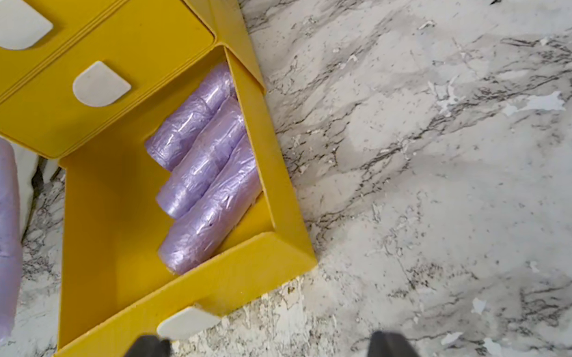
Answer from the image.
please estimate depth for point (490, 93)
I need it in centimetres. 30.9 centimetres from the camera.
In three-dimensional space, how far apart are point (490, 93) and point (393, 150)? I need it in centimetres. It comes to 7.2 centimetres.
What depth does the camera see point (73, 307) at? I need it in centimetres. 35.5 centimetres, roughly.
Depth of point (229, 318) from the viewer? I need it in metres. The depth is 0.346 metres.
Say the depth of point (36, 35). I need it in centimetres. The camera is 28.9 centimetres from point (36, 35).
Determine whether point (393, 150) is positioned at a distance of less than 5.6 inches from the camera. No.
